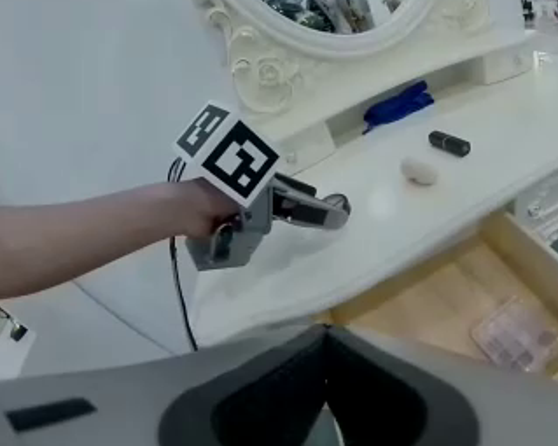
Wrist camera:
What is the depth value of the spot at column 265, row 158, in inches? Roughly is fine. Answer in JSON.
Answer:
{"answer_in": 9}
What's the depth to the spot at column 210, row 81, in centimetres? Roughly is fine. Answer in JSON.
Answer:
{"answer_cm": 54}
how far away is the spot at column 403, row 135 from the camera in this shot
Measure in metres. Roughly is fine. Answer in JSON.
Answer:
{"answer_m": 0.44}
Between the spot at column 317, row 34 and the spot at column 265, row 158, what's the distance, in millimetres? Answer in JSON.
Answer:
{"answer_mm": 410}
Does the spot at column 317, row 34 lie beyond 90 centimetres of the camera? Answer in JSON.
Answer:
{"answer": false}
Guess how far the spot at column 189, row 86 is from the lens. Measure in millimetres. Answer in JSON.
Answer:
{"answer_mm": 548}
